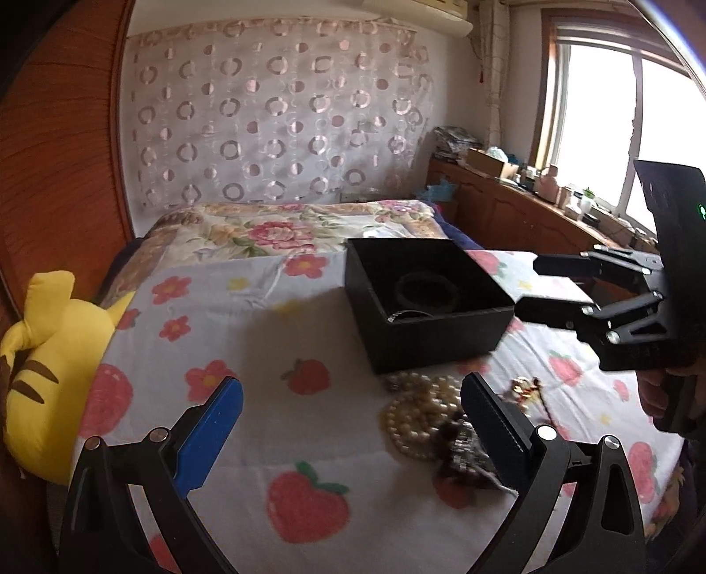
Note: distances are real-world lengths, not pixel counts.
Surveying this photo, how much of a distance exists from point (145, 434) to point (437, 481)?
206 mm

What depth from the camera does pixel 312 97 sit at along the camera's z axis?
1505 mm

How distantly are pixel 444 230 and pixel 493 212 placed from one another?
2.073ft

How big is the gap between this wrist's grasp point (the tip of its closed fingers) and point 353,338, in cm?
11.0

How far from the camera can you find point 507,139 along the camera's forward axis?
163.6 cm

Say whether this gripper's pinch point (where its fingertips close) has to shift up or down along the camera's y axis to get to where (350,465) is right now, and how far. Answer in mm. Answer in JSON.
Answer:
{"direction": "down", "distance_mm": 69}

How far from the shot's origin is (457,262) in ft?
0.945

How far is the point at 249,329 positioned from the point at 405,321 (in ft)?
0.471

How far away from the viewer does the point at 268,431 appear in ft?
0.533

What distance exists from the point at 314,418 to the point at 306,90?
2032mm

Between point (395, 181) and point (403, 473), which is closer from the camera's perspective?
point (403, 473)

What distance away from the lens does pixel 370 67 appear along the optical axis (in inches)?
56.61

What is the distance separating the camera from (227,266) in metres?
0.316

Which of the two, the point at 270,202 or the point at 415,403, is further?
the point at 270,202

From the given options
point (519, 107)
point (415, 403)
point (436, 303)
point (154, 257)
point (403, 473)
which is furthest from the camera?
point (519, 107)

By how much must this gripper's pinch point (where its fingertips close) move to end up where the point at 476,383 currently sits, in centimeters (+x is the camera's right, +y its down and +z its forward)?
(5.0, -0.2, -3.3)

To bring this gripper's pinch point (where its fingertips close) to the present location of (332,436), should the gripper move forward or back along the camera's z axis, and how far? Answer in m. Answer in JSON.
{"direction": "forward", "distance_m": 0.035}

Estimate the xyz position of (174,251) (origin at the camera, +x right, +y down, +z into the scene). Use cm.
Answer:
(-61.9, -16.8, 78.4)

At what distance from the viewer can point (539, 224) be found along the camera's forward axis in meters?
1.208

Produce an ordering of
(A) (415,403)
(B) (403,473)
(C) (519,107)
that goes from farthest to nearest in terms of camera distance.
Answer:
(C) (519,107), (A) (415,403), (B) (403,473)

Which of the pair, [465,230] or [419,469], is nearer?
[419,469]

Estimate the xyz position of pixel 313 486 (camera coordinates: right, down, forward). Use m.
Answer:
(-0.024, 0.113, 0.136)

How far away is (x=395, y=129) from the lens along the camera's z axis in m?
1.795

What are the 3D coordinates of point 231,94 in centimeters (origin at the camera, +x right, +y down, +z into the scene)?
(-82.5, -139.6, 131.3)

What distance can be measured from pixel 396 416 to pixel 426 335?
6.2cm

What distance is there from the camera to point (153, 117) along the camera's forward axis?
3.860 ft

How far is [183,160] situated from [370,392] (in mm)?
2063
